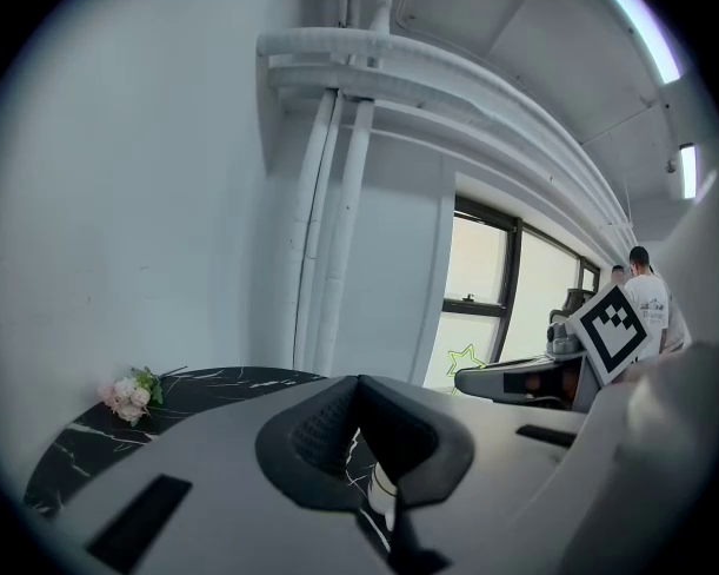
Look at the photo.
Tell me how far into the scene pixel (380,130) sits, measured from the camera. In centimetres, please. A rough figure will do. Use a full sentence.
The distance from the camera to pixel (380,130) is 94 centimetres.
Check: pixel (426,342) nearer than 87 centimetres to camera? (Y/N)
N.
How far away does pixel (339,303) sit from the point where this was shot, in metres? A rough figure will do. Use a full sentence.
Looking through the camera, pixel (339,303) is about 0.80 metres away.
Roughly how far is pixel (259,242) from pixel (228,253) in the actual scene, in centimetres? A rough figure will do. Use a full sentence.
The Euclidean distance from pixel (259,242) to pixel (228,253) measures 25 centimetres.
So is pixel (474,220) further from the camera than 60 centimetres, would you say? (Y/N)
Y.
